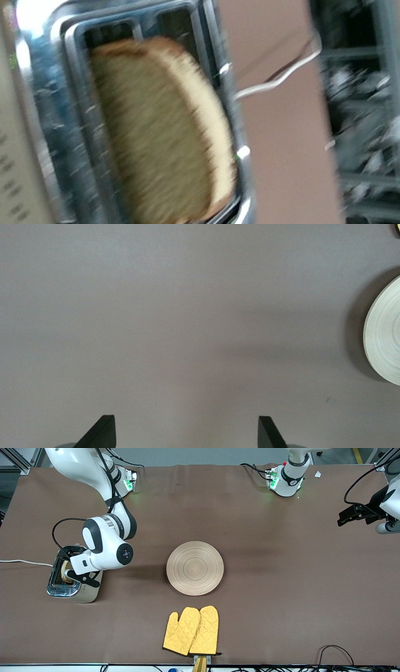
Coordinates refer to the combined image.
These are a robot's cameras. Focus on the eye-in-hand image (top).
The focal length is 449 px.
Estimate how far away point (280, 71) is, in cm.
73.8
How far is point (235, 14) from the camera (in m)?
0.640
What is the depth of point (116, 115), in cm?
23.7
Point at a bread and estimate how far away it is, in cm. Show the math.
Pixel: (162, 133)
Edge pixels: (144, 39), (192, 222)
Apparent span = sqrt((192 - 144)^2 + (222 - 39)^2) = 189 px
True span ≈ 10.1 cm
Distance = focal length * true span / apparent span = 449 * 10.1 / 189 = 24.0 cm
